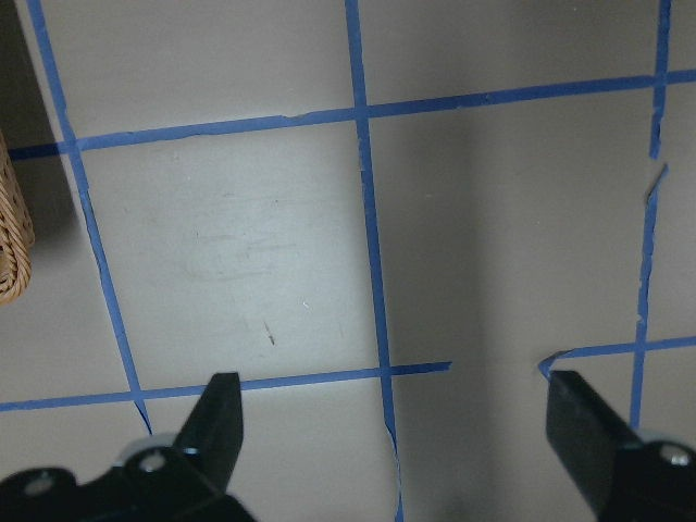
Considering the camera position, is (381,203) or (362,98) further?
(381,203)

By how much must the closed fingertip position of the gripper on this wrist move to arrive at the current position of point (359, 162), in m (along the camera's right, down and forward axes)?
(-0.009, -0.119, 0.262)

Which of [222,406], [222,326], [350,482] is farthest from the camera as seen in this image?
[350,482]

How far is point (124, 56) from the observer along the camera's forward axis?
0.394 meters

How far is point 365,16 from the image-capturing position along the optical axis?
387mm

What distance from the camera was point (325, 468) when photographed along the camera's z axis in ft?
1.695

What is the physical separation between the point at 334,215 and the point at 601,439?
0.341 metres

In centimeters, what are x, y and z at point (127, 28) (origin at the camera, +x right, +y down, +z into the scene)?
(-17.5, -17.6, 38.8)

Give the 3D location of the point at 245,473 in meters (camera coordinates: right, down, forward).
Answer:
(-0.114, 0.219, 0.518)

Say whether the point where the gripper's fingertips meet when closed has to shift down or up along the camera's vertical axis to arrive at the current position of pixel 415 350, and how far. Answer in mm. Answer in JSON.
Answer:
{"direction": "down", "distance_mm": 47}

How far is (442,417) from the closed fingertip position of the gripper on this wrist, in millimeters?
366

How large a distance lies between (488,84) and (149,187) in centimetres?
29.0

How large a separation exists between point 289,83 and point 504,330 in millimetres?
286

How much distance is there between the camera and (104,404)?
1.610ft

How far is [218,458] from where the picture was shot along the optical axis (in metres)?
0.121

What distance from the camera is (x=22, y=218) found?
39.8cm

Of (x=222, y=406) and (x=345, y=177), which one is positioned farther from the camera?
(x=345, y=177)

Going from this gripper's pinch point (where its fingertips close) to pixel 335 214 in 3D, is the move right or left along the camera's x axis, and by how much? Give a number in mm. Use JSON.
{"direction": "left", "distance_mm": 30}

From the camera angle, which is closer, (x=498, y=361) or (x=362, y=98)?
(x=362, y=98)

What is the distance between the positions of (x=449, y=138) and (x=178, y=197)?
23.1 centimetres

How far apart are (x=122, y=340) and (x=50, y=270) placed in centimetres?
8.8

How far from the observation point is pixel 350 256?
44.7 centimetres

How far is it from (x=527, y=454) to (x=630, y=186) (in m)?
0.278

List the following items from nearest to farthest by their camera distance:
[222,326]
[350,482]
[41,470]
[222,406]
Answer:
[41,470] → [222,406] → [222,326] → [350,482]

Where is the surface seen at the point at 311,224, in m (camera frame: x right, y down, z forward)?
(-0.039, -0.030, 0.437)

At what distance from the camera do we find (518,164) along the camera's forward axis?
0.423m

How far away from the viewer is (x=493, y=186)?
0.428 metres
